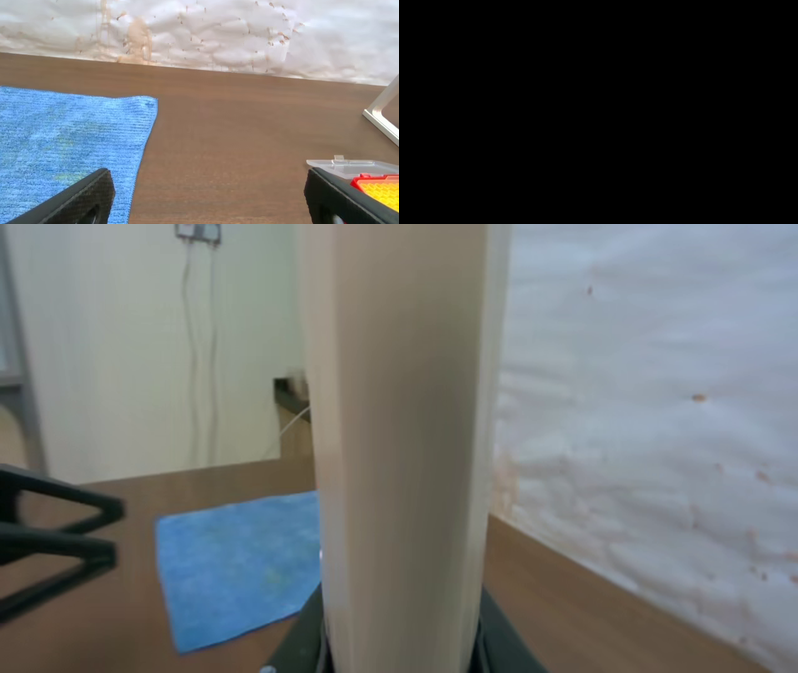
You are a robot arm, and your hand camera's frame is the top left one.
The left/right gap between the gripper fingers and the cloth at (53, 145) measures 223 millimeters to the left.
The axial distance from the jaws to the cloth at (53, 145) is 171 millimeters.
